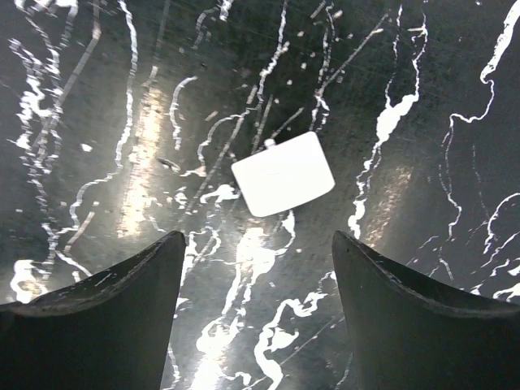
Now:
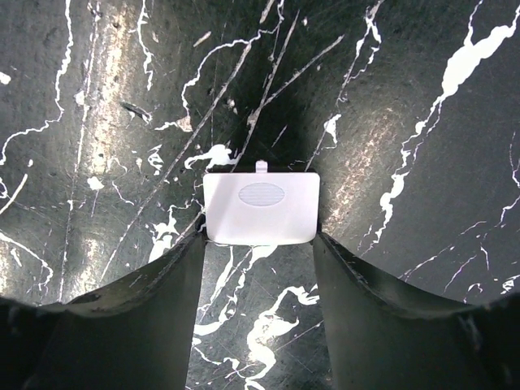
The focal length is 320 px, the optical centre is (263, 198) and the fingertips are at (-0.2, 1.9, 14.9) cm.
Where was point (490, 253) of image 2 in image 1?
[450, 264]
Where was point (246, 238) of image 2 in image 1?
[247, 254]
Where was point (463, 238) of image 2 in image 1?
[423, 251]
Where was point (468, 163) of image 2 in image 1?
[411, 189]
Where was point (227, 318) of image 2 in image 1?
[238, 330]
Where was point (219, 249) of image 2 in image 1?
[228, 266]
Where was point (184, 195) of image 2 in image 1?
[201, 223]
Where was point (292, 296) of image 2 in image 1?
[289, 308]
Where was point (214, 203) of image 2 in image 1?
[223, 228]
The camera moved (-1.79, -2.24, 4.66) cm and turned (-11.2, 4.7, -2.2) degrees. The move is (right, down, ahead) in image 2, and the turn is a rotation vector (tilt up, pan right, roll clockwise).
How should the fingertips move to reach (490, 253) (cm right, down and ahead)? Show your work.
Match in image 1: (450, 264)
Lens distortion: small
Corrected for the turn = (450, 264) rotated by (11.2, -4.7, 2.2) degrees = (411, 205)
Disparity in x = 411 - 490 = -79 px
Pixels from centre = 411 - 263 = 148 px
Depth = (focal length * move right - pixels from centre * move ahead) / disparity = (320 * (-1.79) - 148 * 4.66) / (-79) = (-572.8 - 689.68) / (-79) = -1262.48 / (-79) = 16.0 cm
Right of the camera ≈ 11.6 cm
Down from the camera ≈ 2.8 cm
From the fingertips = (right, down, depth) - fingertips = (11.6, 2.8, 16.0) - (-0.2, 1.9, 14.9) = (11.8, 0.9, 1.1) cm
Would closing now pinch that exact spot? no
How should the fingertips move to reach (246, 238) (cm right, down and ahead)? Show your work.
Match in image 1: (247, 254)
Lens distortion: small
Corrected for the turn = (247, 254) rotated by (11.2, -4.7, 2.2) degrees = (220, 190)
Disparity in y = 190 - 238 = -48 px
Pixels from centre = 190 - 198 = -8 px
Depth = (focal length * move down - pixels from centre * move ahead) / disparity = (320 * (-2.24) - (-8) * 4.66) / (-48) = (-716.8 - (-37.28)) / (-48) = -679.52 / (-48) = 14.2 cm
Right of the camera = (x - centre x) * depth / focal length = (246 - 263) * 14.2 / 320 = -0.8 cm
Down from the camera = (y - centre y) * depth / focal length = (238 - 198) * 14.2 / 320 = 1.8 cm
From the fingertips = (right, down, depth) - fingertips = (-0.8, 1.8, 14.2) - (-0.2, 1.9, 14.9) = (-0.6, -0.1, -0.7) cm
Would closing now pinch that exact spot? yes
